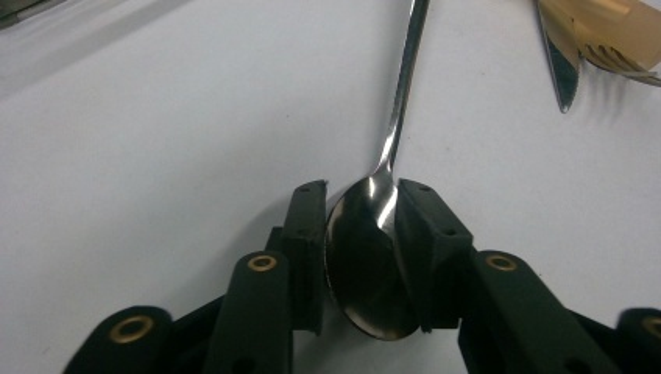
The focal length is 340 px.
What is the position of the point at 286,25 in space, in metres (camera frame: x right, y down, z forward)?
(-0.019, -0.070, 0.146)

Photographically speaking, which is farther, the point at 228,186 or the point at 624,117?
the point at 624,117

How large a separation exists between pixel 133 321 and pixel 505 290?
2.51 inches

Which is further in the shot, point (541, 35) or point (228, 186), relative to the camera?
point (541, 35)

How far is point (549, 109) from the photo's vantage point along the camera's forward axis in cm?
14.1

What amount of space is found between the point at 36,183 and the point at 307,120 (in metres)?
0.096

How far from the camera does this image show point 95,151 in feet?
0.393

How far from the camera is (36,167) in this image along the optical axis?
116 millimetres

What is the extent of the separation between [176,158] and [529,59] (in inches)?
6.04

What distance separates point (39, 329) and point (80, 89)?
0.085 metres

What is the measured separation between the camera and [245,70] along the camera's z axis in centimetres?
13.6

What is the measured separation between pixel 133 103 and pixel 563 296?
0.169 meters

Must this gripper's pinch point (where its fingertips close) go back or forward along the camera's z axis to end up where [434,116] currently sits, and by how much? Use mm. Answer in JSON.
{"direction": "forward", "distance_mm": 22}

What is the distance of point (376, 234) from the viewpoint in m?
0.094

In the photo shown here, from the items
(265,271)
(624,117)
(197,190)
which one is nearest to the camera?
(265,271)

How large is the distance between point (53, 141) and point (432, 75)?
0.482ft

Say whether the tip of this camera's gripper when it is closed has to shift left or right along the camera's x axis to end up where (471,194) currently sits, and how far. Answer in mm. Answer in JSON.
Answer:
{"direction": "right", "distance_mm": 42}

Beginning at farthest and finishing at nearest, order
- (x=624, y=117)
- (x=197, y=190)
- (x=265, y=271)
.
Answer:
(x=624, y=117) > (x=197, y=190) > (x=265, y=271)

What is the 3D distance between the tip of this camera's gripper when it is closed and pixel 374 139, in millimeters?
31

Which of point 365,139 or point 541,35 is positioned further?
point 541,35

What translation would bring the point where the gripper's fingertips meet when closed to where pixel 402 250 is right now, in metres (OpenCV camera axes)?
(0.009, 0.009, -0.025)

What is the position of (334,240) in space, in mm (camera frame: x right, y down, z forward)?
(1, 15, 95)

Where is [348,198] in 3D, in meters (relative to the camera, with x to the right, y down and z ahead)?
(0.005, 0.003, 0.100)

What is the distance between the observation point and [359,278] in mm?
91

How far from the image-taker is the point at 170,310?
10.4 centimetres

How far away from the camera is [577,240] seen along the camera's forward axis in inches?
4.77

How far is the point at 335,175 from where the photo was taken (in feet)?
0.404
